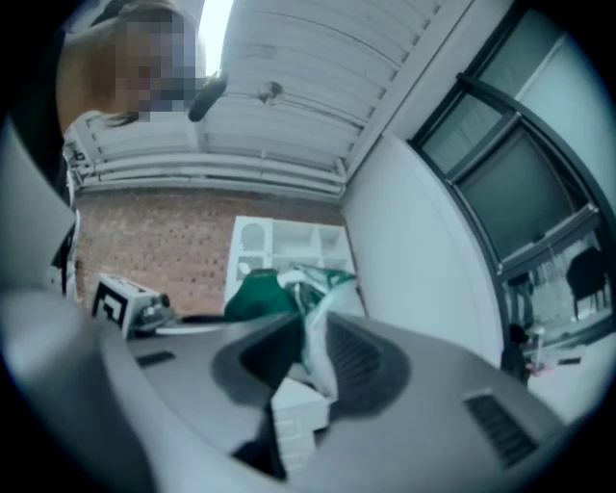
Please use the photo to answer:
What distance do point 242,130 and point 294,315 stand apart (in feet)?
6.211

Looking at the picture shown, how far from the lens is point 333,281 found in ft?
0.422

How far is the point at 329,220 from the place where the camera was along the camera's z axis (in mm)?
1816

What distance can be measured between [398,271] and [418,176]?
77.5 centimetres

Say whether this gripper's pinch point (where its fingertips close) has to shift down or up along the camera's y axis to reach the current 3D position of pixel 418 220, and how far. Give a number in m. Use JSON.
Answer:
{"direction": "up", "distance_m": 0.220}

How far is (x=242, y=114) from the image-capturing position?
1.123 m

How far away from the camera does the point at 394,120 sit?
1066 mm

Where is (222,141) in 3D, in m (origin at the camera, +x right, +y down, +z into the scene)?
(-1.013, -1.174, 1.319)

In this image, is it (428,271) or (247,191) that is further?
(247,191)

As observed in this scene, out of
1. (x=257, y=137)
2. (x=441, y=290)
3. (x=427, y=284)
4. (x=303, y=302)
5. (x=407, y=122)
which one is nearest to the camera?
(x=303, y=302)

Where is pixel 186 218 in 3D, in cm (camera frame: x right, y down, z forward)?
(-128.4, -25.6, 121.8)

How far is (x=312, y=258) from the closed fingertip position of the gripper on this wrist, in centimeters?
106.5

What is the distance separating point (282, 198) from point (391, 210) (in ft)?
4.038

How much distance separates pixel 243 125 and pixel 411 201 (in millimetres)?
1813

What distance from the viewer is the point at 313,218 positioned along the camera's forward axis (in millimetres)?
1750

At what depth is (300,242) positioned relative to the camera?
1445mm

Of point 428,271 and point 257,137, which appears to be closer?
point 428,271

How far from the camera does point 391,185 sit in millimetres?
1201

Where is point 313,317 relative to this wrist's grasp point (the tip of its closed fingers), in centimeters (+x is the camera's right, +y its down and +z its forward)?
(0.9, 0.7, 0.3)

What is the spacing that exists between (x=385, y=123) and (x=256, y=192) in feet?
5.351

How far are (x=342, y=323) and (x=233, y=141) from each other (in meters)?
1.984

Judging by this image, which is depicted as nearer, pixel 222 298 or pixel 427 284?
pixel 427 284

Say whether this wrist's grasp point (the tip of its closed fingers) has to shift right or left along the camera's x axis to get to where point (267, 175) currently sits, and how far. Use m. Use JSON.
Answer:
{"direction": "left", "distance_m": 0.460}

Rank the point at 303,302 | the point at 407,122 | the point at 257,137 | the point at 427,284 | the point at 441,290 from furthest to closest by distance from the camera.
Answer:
the point at 257,137 > the point at 407,122 > the point at 427,284 > the point at 441,290 > the point at 303,302

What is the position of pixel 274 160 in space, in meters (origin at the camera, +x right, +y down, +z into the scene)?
(-0.456, -1.048, 1.669)

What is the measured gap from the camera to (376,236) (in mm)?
1376

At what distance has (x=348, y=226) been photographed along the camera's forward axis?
1849 mm
